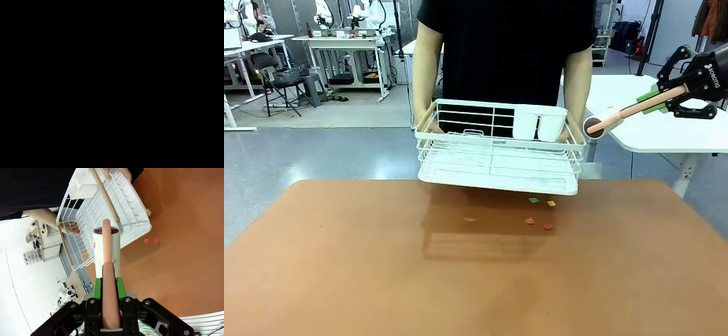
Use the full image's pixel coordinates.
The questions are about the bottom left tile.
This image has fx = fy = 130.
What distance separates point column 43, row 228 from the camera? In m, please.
4.336 metres
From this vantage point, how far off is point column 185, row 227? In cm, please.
36.0 centimetres
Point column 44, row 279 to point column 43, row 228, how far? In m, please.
2.237 metres
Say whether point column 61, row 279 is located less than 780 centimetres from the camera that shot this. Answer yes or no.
yes
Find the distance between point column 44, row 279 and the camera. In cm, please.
497.9 centimetres
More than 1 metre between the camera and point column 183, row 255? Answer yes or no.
no
